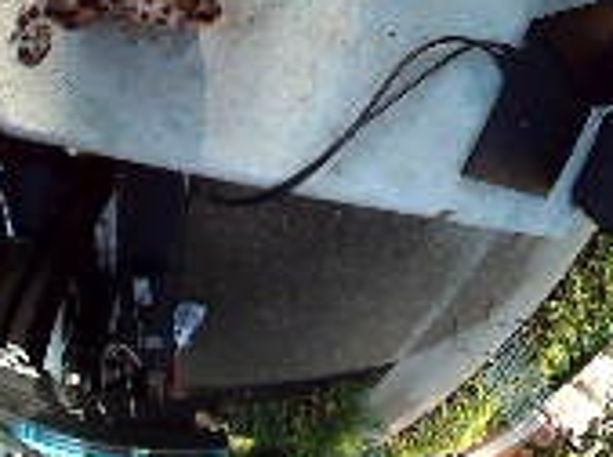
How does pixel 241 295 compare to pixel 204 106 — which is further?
pixel 241 295

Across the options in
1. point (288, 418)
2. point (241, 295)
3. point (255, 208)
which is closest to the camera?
point (255, 208)

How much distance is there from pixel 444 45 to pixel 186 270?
3.289ft

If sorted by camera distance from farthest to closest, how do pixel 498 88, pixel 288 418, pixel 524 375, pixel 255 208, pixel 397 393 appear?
pixel 524 375 → pixel 397 393 → pixel 288 418 → pixel 255 208 → pixel 498 88

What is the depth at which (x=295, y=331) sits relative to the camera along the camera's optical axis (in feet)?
4.497

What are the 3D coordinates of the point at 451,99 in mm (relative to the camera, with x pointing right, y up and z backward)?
(176, 152, -278)

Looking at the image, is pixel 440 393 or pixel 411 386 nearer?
pixel 411 386

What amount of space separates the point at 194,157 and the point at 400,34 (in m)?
0.237

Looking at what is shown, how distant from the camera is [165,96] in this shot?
0.203 metres

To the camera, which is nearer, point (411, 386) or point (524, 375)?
point (411, 386)

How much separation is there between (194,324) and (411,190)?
103.1cm

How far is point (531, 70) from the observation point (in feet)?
0.856

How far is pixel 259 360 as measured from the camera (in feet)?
4.751

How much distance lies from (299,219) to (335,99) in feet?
2.419

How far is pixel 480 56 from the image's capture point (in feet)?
0.813

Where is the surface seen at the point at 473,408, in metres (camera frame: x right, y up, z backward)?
(2.683, -3.194, -3.716)

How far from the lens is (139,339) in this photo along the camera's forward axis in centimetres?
62.3

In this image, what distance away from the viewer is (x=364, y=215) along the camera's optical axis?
1.047 meters

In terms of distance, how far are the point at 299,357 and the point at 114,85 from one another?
1.605 m

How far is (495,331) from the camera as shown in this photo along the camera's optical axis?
277.8 centimetres

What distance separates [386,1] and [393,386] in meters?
3.004

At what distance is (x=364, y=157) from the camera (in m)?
0.299

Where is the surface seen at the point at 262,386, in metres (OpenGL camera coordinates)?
(-0.288, -1.004, -1.642)
